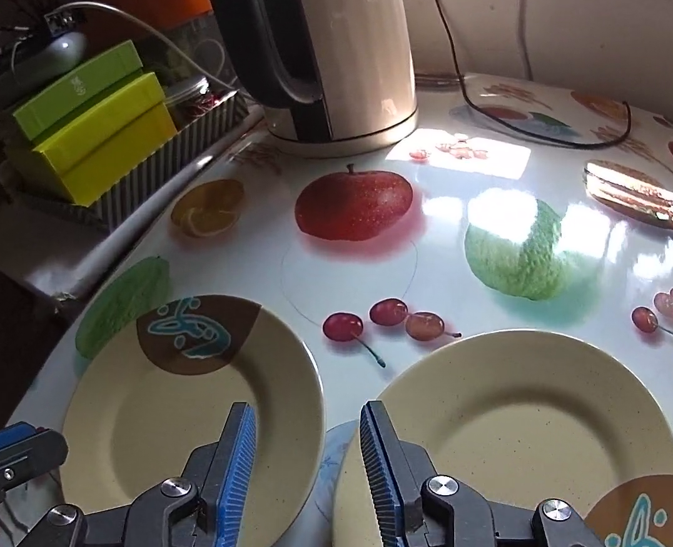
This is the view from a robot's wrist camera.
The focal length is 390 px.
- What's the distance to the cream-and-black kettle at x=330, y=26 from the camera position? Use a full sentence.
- Seen from the camera, the cream-and-black kettle at x=330, y=26 lies at a depth of 23.4 centimeters.
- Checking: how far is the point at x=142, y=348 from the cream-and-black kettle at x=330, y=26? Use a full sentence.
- Measured point to point, the point at x=142, y=348 and the cream-and-black kettle at x=330, y=26 are 24.7 centimeters apart.
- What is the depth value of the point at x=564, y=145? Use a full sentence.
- From the lens, the point at x=564, y=145 is about 28.5 centimeters away.
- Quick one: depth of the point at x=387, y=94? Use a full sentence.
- Seen from the camera, the point at x=387, y=94 lies at a depth of 28.7 centimeters.
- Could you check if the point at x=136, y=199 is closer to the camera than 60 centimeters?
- Yes
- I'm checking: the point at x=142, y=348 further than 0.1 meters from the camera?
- Yes
